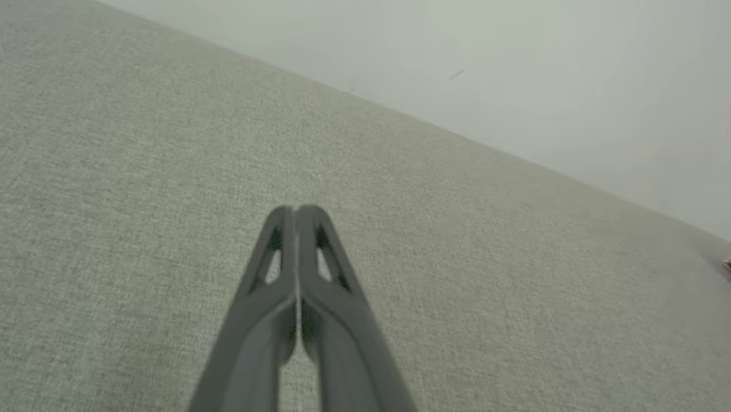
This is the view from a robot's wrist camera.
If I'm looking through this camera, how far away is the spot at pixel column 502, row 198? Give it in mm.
About 378 millimetres from the camera.
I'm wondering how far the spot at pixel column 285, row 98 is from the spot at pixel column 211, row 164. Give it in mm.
I get 123 millimetres.
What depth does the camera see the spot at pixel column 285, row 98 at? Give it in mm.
347 millimetres from the camera.
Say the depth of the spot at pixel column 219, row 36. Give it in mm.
About 565 millimetres from the camera.
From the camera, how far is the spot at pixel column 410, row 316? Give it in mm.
230 millimetres, roughly.
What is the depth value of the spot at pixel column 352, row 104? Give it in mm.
About 399 millimetres from the camera.
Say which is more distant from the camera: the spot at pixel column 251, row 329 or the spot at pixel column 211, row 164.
The more distant is the spot at pixel column 211, row 164.
